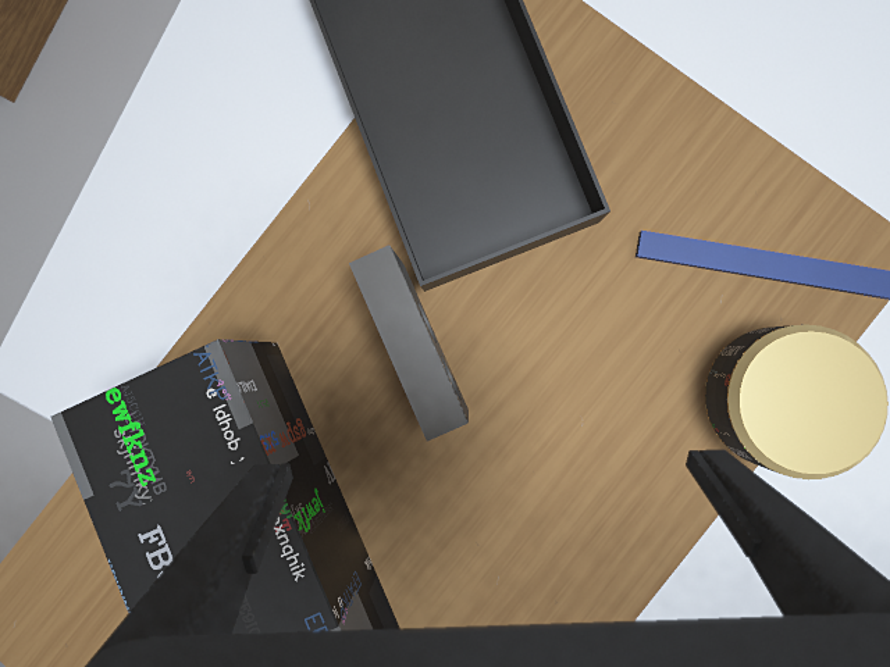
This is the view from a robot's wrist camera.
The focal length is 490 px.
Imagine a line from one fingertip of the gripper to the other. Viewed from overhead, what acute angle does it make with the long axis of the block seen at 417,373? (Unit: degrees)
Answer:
68
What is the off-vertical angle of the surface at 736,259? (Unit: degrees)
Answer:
90
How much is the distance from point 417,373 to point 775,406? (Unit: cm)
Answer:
19
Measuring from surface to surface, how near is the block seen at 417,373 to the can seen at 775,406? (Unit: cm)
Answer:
14
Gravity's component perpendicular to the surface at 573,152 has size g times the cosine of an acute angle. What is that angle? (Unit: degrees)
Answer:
87
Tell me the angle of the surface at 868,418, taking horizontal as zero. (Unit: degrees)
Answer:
0
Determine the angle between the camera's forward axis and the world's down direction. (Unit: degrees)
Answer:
4
